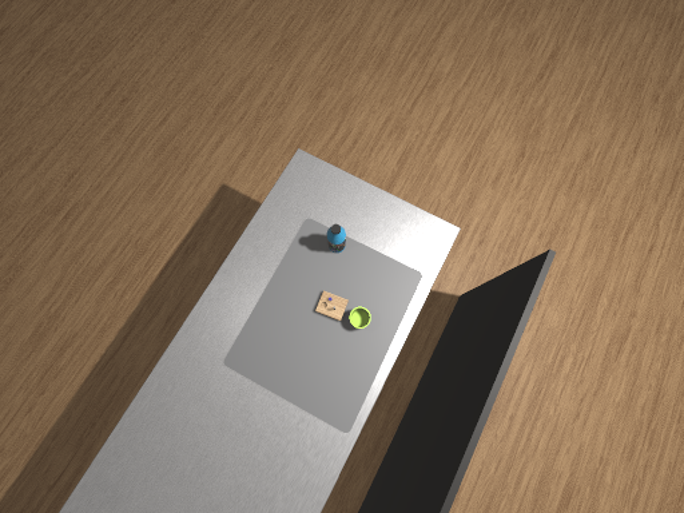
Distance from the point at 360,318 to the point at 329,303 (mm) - 110 mm
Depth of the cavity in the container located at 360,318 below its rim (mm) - 44 mm
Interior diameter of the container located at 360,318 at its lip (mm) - 59 mm
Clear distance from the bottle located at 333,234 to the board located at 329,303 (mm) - 137 mm
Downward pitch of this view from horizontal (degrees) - 75°
